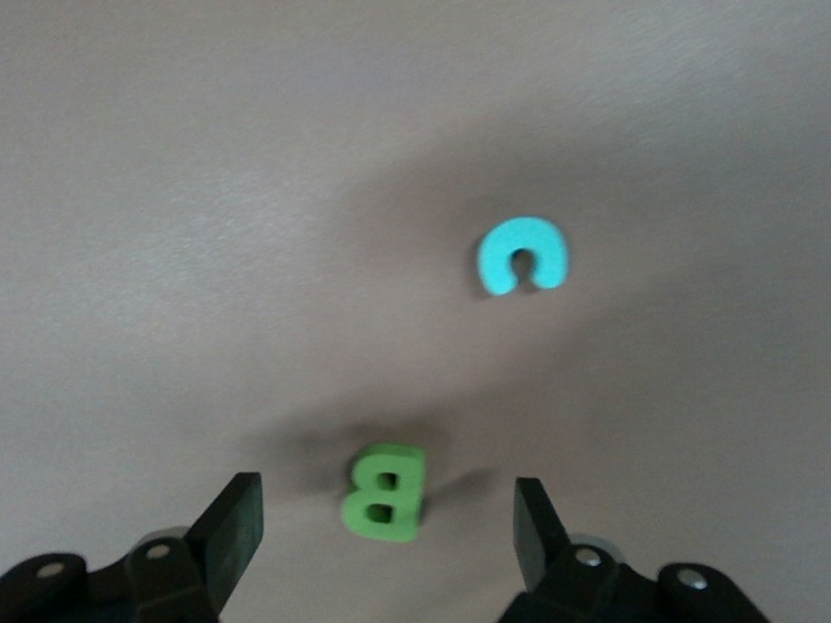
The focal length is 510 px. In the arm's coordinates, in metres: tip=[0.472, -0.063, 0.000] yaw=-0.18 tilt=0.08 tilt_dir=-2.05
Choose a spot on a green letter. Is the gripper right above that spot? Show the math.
Green letter: pixel (382, 506)
Spot straight below the gripper: (389, 500)
Offset right in the picture: about -0.003 m
Offset up in the picture: about -0.006 m
Picture right, in the arm's axes = (cos(yaw), sin(yaw)) = (cos(-0.18), sin(-0.18)) = (0.984, -0.179)
Picture up, in the arm's axes = (-sin(yaw), cos(yaw)) = (0.179, 0.984)
Move = offset right * picture right + offset up * picture up = -0.003 * (0.984, -0.179) + (-0.006) * (0.179, 0.984) = (-0.004, -0.005) m
Target = tip + move = (0.472, -0.063) + (-0.004, -0.005) = (0.468, -0.068) m
Distance to move = sqrt((-0.004)^2 + (-0.005)^2) = 0.006 m
Lined up (within 0.02 m)? 0.006 < 0.02, so yes
